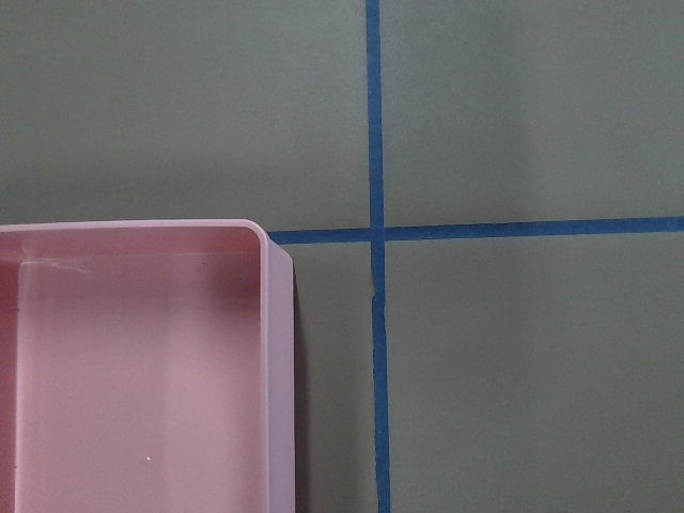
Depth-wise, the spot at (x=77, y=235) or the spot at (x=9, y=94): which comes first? The spot at (x=77, y=235).
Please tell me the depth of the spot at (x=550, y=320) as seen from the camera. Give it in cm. Approximately 35.1 cm.
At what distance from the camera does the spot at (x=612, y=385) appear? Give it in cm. Approximately 34.4 cm.
